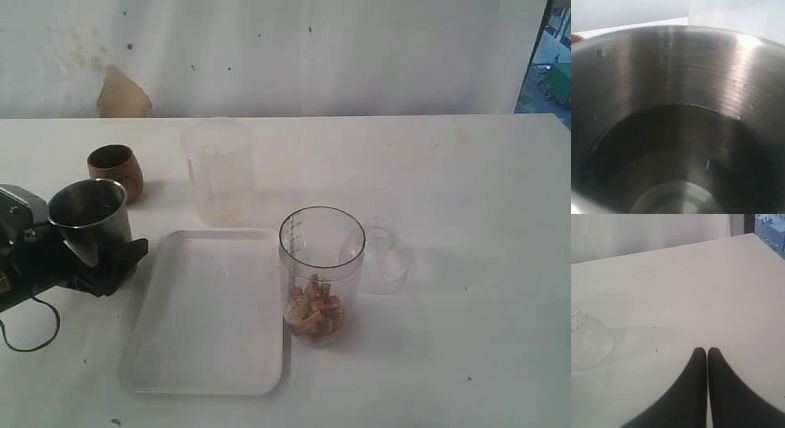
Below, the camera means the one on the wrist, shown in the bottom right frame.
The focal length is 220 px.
[INFO] sideways alignment to the cap near <581, 338>: 182 mm to the left.
[INFO] TCP approach distance the cap near <581, 338>: 205 mm.
